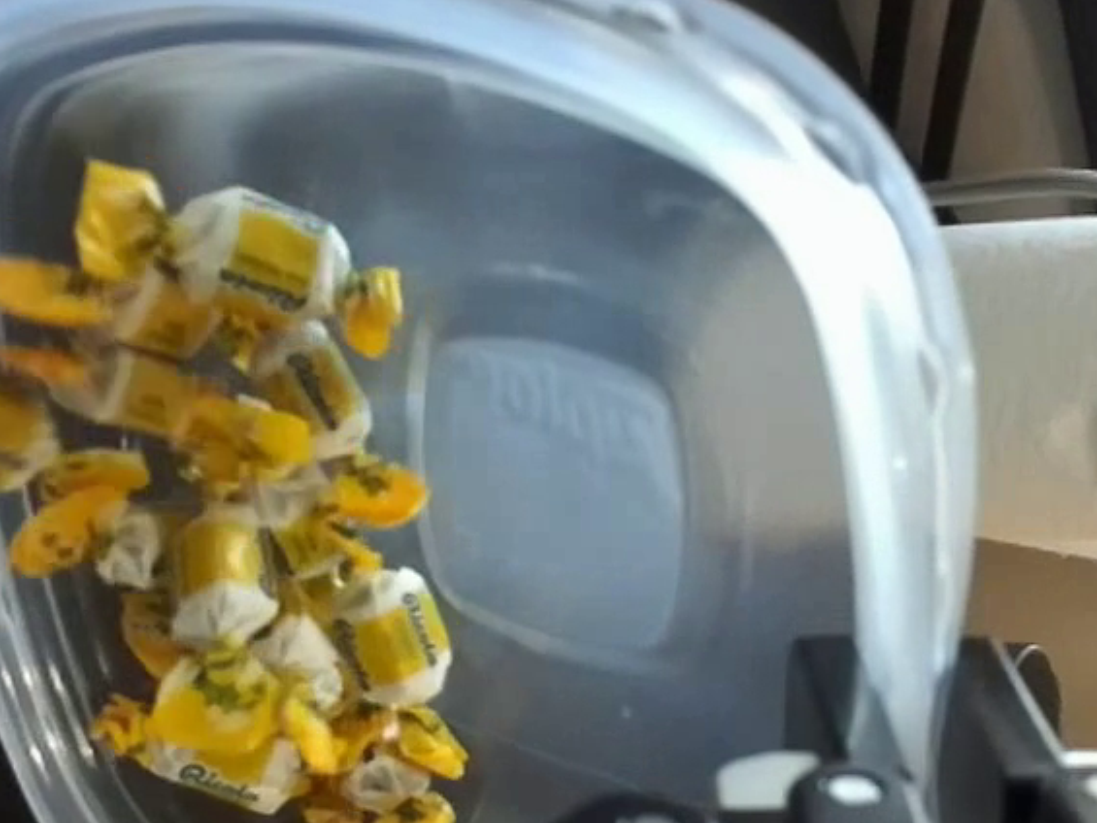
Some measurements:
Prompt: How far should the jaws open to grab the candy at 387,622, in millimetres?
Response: 14

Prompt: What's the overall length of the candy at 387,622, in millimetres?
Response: 19

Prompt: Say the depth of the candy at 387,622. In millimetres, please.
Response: 194

